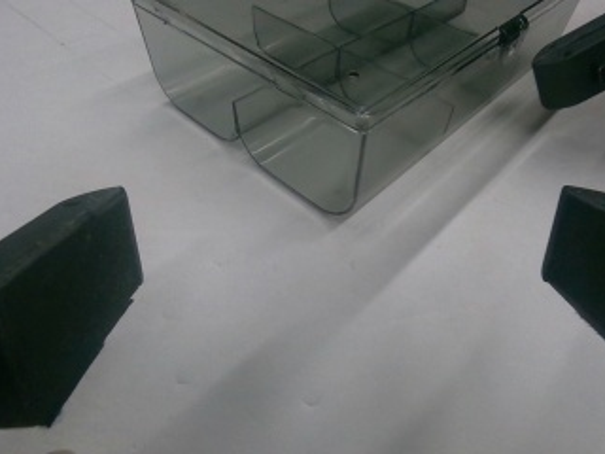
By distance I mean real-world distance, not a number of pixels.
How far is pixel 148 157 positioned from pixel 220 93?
4.3 cm

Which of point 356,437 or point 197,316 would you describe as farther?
point 197,316

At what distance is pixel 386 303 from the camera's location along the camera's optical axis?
0.135 m

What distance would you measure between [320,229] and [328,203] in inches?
0.41

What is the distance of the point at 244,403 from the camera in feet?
0.374

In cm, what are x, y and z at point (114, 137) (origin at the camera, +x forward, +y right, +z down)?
(18.6, -8.3, -4.0)

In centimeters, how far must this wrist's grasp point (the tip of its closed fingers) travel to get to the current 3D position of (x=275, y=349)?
4.8

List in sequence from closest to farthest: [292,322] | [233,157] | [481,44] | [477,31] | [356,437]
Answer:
[356,437] < [292,322] < [481,44] < [233,157] < [477,31]

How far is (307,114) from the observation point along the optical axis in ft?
0.428

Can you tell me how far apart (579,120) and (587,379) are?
5.69 inches

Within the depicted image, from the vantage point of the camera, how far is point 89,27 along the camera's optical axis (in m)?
0.251

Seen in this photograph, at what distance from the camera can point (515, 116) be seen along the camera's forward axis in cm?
20.5

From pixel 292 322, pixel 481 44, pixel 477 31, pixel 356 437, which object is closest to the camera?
pixel 356 437

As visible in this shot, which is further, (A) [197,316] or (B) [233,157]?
(B) [233,157]

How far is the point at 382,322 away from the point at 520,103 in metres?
0.156

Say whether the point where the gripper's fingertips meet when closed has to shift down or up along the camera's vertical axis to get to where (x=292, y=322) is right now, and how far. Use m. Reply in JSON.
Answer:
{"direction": "down", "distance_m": 0.035}

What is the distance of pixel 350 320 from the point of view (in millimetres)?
131

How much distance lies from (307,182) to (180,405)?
0.087 metres

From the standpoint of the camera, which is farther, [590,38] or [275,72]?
[590,38]

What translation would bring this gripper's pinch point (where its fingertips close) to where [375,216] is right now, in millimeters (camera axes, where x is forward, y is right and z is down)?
(52, 19, 0)

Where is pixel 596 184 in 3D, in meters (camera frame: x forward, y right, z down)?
(0.174, 0.130, -0.019)

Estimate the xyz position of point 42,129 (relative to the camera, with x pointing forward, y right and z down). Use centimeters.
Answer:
(18.8, -11.6, -4.4)

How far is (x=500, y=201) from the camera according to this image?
0.545 ft

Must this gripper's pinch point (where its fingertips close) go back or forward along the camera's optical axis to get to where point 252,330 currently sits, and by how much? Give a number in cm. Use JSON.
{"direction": "forward", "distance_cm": 2.1}

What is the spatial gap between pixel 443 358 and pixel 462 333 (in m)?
0.011

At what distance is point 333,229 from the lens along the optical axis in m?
0.154

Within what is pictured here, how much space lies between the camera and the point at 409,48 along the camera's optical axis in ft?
0.785
